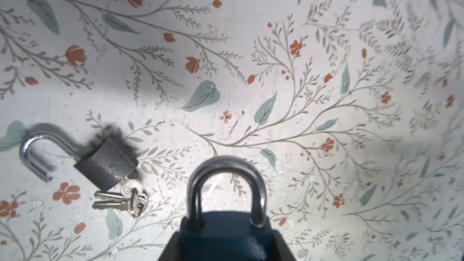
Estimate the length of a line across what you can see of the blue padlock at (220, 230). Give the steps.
True size ≈ 3.5 cm
Edges: (180, 230), (271, 230)
Size in the image = 271 − 180 = 91 px
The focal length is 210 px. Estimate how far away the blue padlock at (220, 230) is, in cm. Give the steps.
Depth = focal length × true size / size in the image = 210 × 3.5 / 91 = 8.1 cm
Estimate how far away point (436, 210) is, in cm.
33.7
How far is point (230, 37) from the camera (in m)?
0.17
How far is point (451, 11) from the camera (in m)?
0.25
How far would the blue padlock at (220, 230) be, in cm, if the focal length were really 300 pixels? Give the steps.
Depth = focal length × true size / size in the image = 300 × 3.5 / 91 = 11.5 cm
